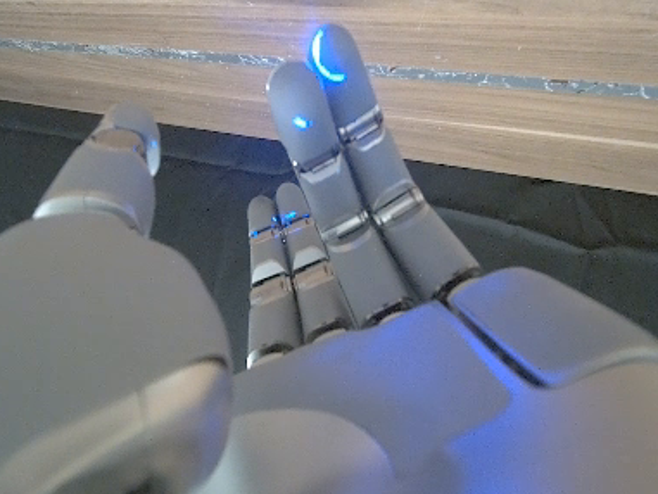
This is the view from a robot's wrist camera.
Q: Pixel x=237, y=31 is how far from pixel x=470, y=19? I need it in inches. Tell me briefly.
A: They're about 6.4 inches apart.
Q: depth of pixel x=619, y=102
I need it in inches. Tell me briefly.
A: Depth: 10.6 inches.
Q: Work out whether pixel x=539, y=33 or pixel x=555, y=95 is the more distant one. Tell me briefly.
A: Pixel x=555, y=95 is deeper.
Q: Depth reading at pixel x=648, y=12? I need it in inches. Tell me briefly.
A: The camera is 7.2 inches from pixel x=648, y=12.
Q: Calculate the distance from pixel x=619, y=102 to pixel x=555, y=95. I need it in inches. Tell me briefly.
A: It's about 1.5 inches.
Q: Report the point-to-point distance between pixel x=588, y=258 and pixel x=648, y=12. I need it in inches. Tell me briefly.
A: It comes to 14.3 inches.
Q: Guess how far pixel x=237, y=31 is from the lens. I need it in inches. Tell me briefly.
A: The camera is 11.0 inches from pixel x=237, y=31.
